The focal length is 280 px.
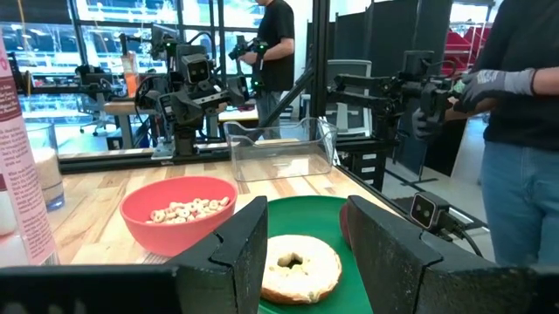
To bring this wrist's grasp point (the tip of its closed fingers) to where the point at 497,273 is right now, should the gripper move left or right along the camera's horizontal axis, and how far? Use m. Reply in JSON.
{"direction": "right", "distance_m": 0.021}

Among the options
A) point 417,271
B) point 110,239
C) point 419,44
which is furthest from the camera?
point 419,44

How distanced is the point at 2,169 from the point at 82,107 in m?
3.883

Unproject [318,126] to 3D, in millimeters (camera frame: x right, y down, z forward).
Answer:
(98, -90, 772)

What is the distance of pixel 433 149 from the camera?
315.4 centimetres

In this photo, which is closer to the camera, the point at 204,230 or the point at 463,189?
the point at 204,230

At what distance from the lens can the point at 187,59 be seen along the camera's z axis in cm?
55.7

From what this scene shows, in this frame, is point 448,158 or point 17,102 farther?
point 448,158

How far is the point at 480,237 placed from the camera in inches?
80.61

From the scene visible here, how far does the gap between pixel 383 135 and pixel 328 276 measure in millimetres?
693

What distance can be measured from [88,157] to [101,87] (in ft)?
10.607

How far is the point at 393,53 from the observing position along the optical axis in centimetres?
269.5

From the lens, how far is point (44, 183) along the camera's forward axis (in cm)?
47.7

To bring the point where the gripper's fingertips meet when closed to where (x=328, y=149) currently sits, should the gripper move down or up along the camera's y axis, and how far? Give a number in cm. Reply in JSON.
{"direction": "up", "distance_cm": 4.3}

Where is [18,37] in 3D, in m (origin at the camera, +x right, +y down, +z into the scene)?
(-3.012, -1.398, 3.208)

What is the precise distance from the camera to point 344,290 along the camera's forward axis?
31.1 cm

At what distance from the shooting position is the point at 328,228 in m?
0.430

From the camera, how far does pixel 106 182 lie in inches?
24.41

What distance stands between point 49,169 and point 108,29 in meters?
3.749

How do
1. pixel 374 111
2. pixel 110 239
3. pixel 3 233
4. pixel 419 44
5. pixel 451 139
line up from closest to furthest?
pixel 3 233 → pixel 110 239 → pixel 374 111 → pixel 419 44 → pixel 451 139

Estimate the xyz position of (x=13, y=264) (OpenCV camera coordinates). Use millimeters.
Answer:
(-285, 111, 298)

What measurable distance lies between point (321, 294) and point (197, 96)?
0.447m

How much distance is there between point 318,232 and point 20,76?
4.316 meters

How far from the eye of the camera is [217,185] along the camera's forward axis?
44.3 cm

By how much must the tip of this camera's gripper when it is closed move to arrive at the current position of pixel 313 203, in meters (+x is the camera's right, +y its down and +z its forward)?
(0.040, 0.052, 0.353)

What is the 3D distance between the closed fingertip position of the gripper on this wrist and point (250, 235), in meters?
0.041

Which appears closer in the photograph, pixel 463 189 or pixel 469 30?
pixel 463 189
